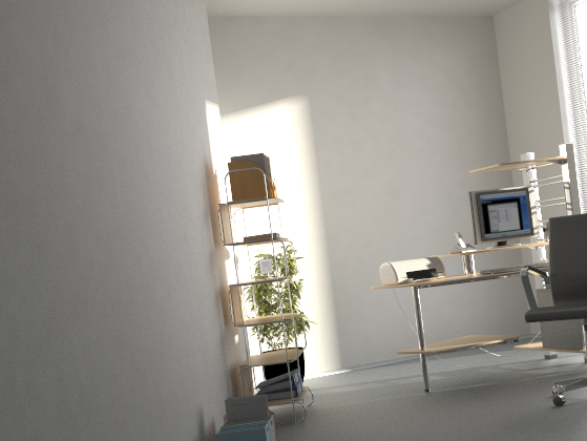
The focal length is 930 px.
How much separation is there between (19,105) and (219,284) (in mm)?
3072

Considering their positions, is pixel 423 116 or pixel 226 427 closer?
pixel 226 427

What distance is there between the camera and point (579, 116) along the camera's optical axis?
25.3 ft

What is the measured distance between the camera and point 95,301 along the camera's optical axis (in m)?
3.26

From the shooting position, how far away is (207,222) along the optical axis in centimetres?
564

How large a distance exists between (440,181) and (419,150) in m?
0.33

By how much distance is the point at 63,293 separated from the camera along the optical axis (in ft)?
9.71

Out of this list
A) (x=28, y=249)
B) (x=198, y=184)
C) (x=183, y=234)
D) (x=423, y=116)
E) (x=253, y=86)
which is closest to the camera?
(x=28, y=249)

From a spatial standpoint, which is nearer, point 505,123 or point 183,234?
point 183,234

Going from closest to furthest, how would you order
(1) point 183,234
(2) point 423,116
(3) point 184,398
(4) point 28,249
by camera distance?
1. (4) point 28,249
2. (3) point 184,398
3. (1) point 183,234
4. (2) point 423,116

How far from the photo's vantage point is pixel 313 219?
7.78m

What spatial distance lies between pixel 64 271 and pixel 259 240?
266 centimetres

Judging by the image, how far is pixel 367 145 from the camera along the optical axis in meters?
8.02

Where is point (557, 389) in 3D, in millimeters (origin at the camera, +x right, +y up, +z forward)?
(1546, -987, 5326)

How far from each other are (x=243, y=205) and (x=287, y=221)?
5.60 ft

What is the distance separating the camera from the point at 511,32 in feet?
27.4

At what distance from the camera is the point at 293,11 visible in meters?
7.71

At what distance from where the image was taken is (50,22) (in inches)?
127

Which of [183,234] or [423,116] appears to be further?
[423,116]

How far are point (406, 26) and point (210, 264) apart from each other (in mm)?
3658

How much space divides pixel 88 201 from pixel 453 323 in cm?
537

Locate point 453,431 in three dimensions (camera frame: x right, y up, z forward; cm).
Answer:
(83, -109, 473)

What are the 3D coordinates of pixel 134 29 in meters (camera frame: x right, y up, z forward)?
(-0.73, 0.88, 4.44)
